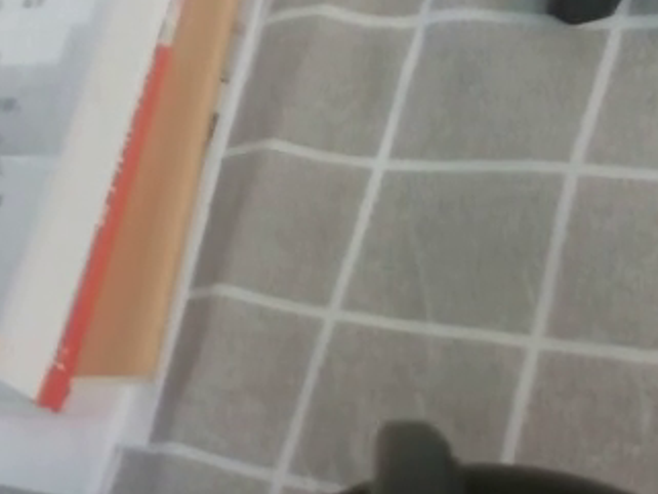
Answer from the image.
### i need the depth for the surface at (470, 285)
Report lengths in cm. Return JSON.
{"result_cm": 26.6}

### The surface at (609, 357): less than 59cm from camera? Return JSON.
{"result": true}

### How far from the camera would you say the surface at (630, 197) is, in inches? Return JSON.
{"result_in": 10.2}

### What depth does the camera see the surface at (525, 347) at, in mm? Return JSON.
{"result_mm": 254}

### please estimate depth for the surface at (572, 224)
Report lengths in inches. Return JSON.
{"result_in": 10.3}

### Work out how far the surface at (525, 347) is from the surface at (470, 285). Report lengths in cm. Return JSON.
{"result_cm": 1.9}

